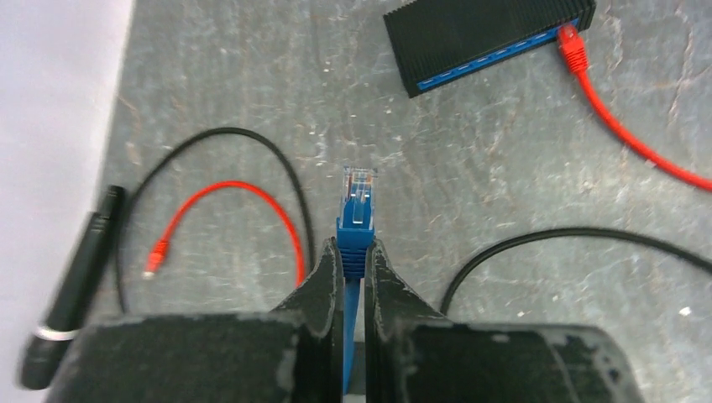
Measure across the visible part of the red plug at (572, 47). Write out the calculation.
Actual size ~ 3.6 cm
Opposite edges: (562, 26), (584, 71)
Apparent size = sqrt((584 - 562)**2 + (71 - 26)**2) = 50 px
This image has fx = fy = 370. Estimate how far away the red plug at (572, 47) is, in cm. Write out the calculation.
Depth = focal length * actual size / apparent size = 370 * 3.6 / 50 = 26.6 cm
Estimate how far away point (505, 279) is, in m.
0.268
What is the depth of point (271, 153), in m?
0.355
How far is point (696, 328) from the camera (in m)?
0.226
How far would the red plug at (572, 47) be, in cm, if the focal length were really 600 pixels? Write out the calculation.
Depth = focal length * actual size / apparent size = 600 * 3.6 / 50 = 43.2 cm
